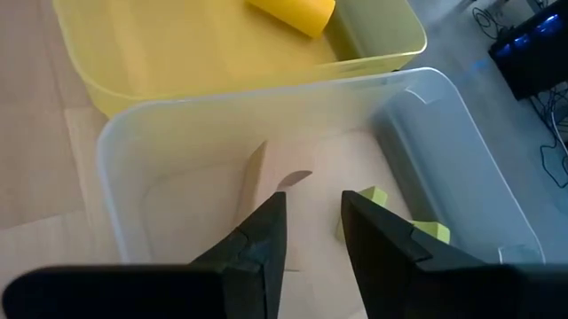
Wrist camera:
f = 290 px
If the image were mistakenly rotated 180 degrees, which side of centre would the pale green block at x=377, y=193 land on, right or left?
left
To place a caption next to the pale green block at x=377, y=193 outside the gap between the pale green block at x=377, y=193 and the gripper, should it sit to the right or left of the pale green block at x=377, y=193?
right
